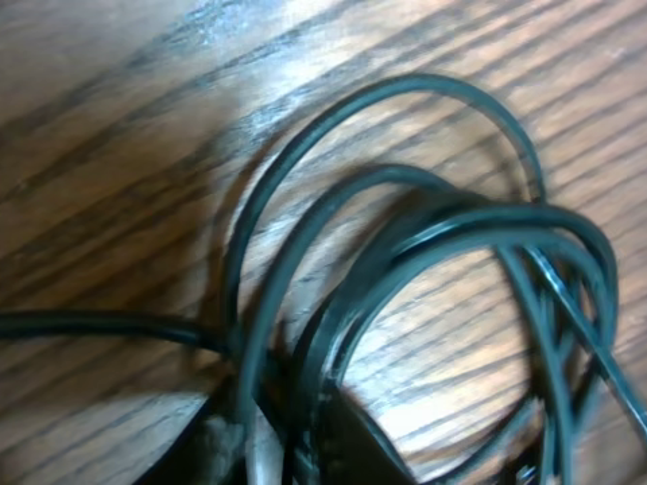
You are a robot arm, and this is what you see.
Roughly how far is point column 423, row 239 from point column 150, row 418 in the actual scene?
I'd say 7.4 cm.
camera to point column 635, row 330 distance pls
Approximately 14.7 cm.
What's the extra depth of point column 561, row 302 beyond point column 239, row 159?
Around 3.7 cm, I think.
What's the camera's distance to point column 150, row 418?
The camera is 9.5 cm from point column 150, row 418.
